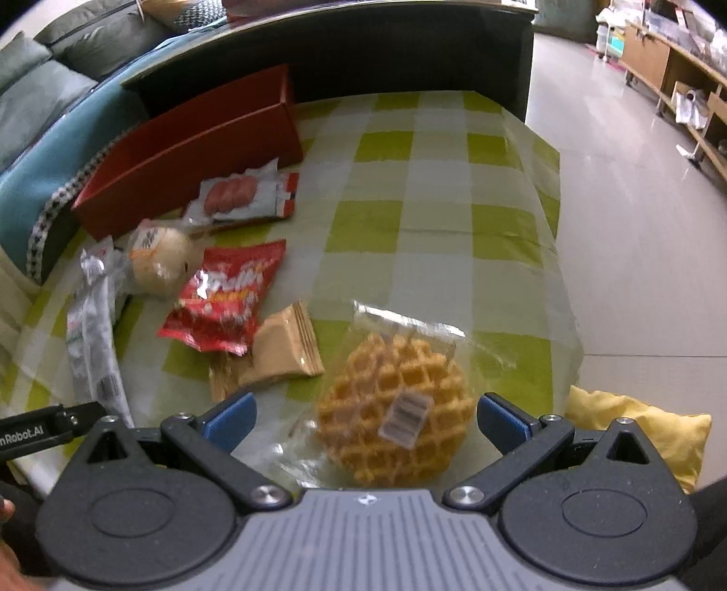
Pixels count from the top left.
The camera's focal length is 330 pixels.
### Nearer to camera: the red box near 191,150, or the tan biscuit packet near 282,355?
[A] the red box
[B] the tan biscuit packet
B

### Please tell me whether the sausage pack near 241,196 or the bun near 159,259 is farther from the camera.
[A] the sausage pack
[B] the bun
A

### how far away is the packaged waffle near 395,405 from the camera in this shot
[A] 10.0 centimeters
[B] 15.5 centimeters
B

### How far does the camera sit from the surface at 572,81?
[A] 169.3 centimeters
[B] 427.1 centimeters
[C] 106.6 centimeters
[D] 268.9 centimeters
C

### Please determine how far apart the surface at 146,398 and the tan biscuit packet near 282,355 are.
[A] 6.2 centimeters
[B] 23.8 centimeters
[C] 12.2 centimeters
C

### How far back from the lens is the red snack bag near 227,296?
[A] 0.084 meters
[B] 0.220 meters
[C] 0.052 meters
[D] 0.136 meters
B

